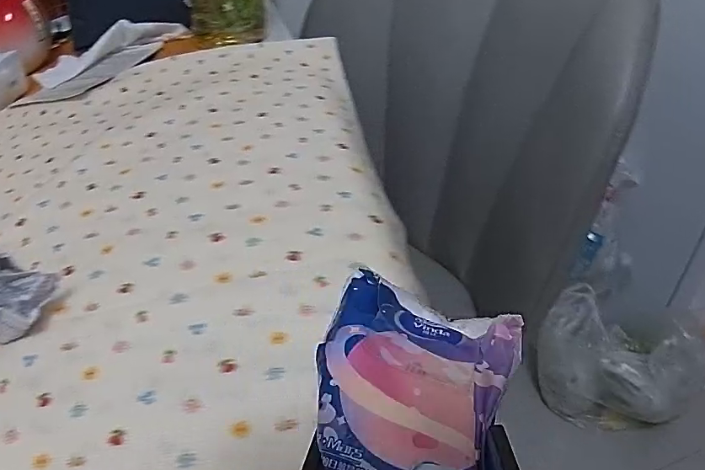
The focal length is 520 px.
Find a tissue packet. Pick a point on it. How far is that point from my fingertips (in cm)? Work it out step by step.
Where the fingertips would meet: pixel (405, 446), depth ≈ 13.1 cm
Tissue packet: pixel (413, 381), depth ≈ 11.2 cm
Forward = object depth − fingertip depth = 11.2 − 13.1 = -1.9 cm
Right of the fingertips ≈ 0.2 cm
Down from the fingertips ≈ -1.9 cm
Straight-line distance = √(forward² + right² + down²) = √((-1.9)² + 0.2² + (-1.9)²) = 2.7 cm
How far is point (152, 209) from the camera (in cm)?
28.1
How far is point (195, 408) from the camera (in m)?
0.192
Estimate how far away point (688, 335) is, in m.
0.862
